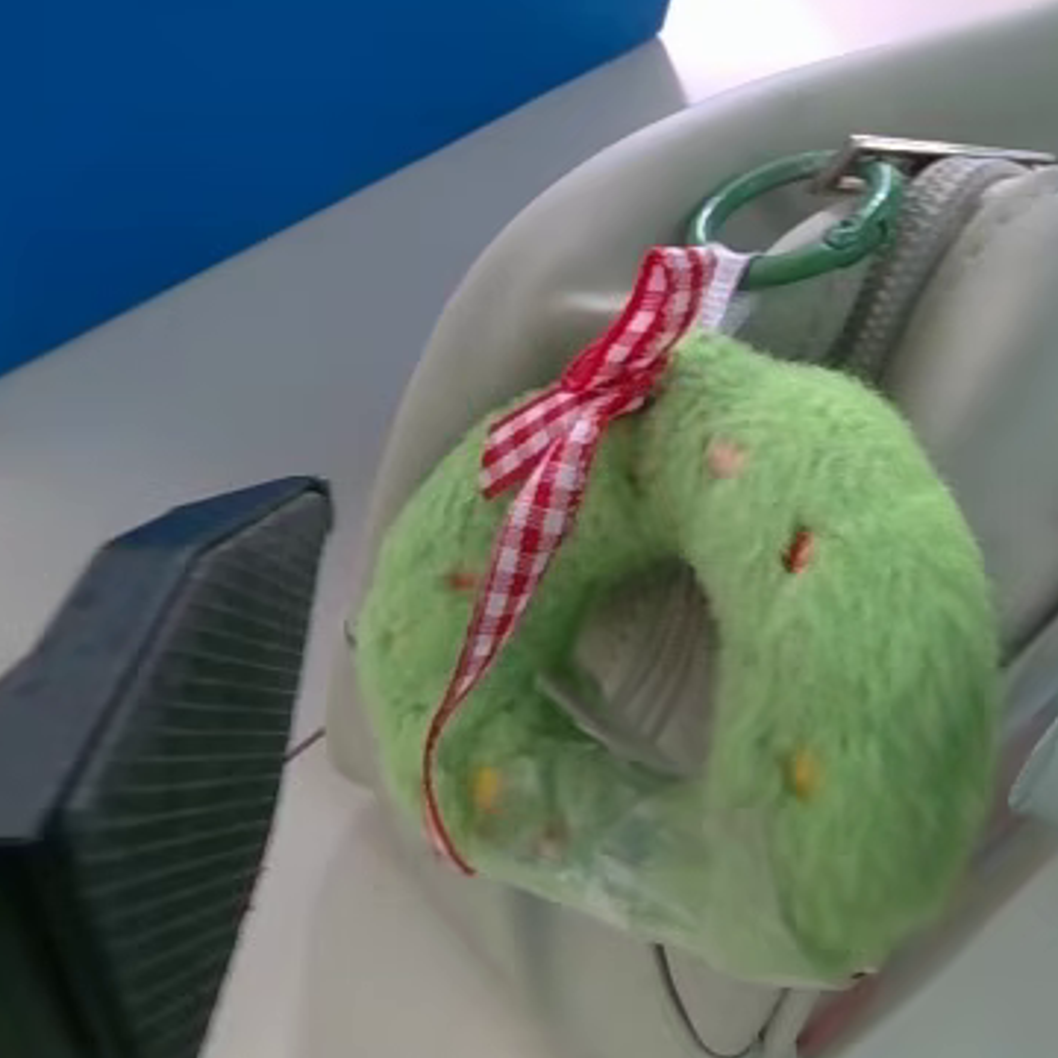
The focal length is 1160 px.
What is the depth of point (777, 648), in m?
0.090
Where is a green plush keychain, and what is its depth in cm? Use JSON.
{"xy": [821, 830], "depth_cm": 8.8}
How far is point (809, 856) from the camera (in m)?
0.089
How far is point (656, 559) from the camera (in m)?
0.113
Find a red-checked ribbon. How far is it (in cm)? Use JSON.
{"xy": [539, 448], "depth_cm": 10.7}
